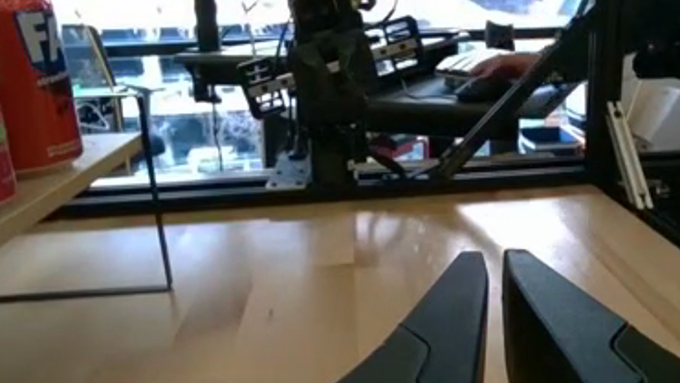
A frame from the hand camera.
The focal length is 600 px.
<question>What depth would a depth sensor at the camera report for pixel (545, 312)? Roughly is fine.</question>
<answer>~3 inches</answer>
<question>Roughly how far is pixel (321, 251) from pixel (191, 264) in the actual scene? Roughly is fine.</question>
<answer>~5 inches</answer>
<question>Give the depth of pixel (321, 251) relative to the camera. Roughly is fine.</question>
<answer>~25 inches</answer>
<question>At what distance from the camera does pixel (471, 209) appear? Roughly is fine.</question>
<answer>~28 inches</answer>
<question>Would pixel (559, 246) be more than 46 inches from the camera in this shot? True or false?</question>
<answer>False</answer>
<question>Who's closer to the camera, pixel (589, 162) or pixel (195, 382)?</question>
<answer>Pixel (195, 382)</answer>
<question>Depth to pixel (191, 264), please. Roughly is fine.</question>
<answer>~24 inches</answer>
